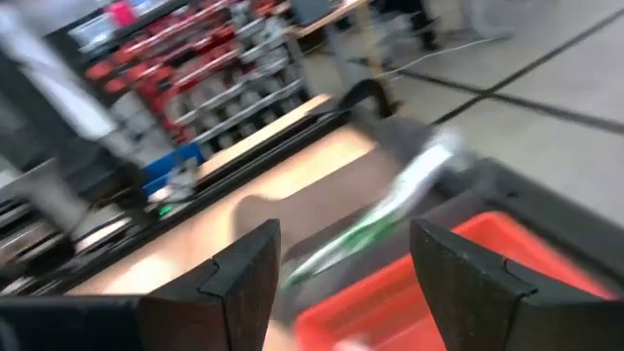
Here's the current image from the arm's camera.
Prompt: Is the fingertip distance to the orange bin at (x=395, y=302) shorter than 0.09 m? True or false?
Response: false

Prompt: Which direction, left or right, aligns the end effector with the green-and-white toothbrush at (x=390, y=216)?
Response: right

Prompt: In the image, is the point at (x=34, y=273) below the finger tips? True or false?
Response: true

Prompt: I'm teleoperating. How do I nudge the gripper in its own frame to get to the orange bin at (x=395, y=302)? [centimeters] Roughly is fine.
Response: right: 5 cm, down: 10 cm and forward: 8 cm

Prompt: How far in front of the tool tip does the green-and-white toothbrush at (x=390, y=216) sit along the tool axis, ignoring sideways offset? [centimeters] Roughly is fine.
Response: 11 cm

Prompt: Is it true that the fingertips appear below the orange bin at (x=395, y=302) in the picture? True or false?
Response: false

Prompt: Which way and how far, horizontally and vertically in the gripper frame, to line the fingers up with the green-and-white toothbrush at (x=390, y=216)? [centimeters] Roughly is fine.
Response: right: 5 cm and down: 5 cm

